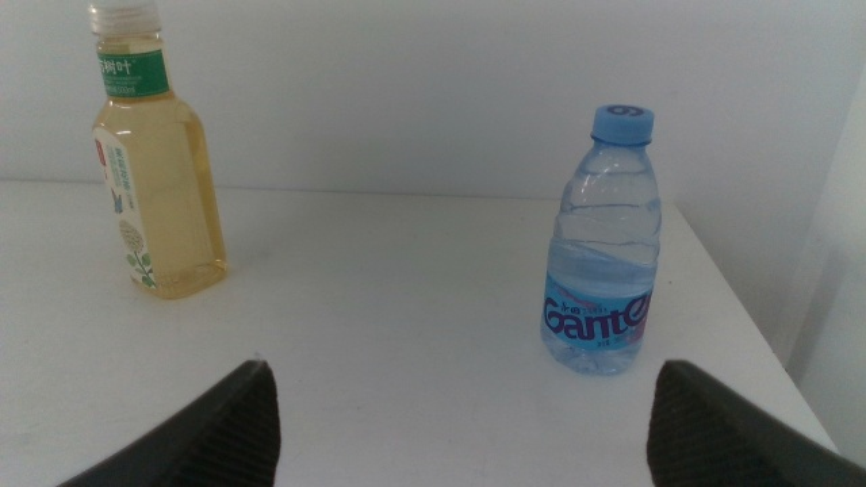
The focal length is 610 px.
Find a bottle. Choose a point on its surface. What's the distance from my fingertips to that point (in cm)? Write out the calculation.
Where the fingertips would meet: at (461, 411), depth: about 11.9 cm
Bottle: at (602, 252), depth: about 35.1 cm
Forward = object depth - fingertip depth = 35.1 - 11.9 = 23.2 cm
Right of the fingertips: about 9.5 cm
Down from the fingertips: about -2.9 cm
Straight-line distance = sqrt(forward^2 + right^2 + down^2) = sqrt(23.2^2 + 9.5^2 + (-2.9)^2) = 25.2 cm
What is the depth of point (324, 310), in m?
0.446
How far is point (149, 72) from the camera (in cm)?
38.6
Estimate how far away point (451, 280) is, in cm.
48.9
